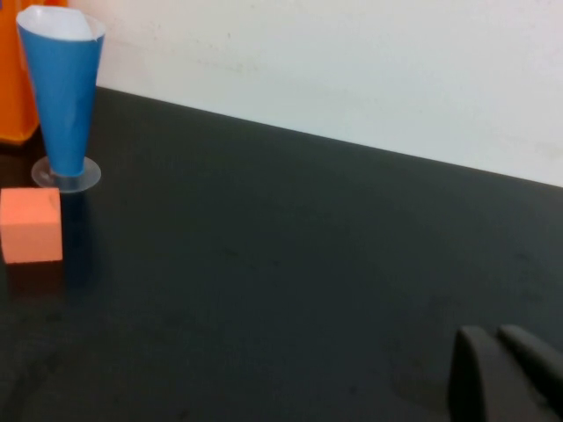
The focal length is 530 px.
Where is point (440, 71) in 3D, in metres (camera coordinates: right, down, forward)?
(0.166, -0.156, 0.556)

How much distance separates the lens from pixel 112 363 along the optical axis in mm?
317

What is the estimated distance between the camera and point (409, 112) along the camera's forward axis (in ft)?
1.923

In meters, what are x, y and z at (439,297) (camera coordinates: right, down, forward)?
(0.131, 0.062, 0.440)

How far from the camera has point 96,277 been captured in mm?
363

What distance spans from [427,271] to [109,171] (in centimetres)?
28.5

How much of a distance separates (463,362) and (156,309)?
0.901 ft

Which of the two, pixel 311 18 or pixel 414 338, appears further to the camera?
pixel 311 18

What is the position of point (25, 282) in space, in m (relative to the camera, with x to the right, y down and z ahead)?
(-0.163, 0.039, 0.347)

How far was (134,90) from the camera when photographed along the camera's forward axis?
0.564 meters

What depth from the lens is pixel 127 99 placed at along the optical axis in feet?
1.807

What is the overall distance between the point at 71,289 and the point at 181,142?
209 mm

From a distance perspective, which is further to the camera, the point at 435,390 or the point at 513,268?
the point at 513,268

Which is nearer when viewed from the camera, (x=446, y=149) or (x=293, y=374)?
(x=293, y=374)

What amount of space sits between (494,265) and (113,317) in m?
0.340

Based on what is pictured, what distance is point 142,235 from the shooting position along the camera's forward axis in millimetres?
406

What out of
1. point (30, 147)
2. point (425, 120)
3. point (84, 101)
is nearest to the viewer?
point (84, 101)

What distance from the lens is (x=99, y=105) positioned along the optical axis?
53.0 centimetres

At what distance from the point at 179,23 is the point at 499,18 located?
308mm

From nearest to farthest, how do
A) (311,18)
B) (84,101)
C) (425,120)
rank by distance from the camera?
(84,101), (311,18), (425,120)

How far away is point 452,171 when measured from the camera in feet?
2.012

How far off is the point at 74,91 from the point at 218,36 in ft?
0.636

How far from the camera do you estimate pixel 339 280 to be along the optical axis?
0.423 metres
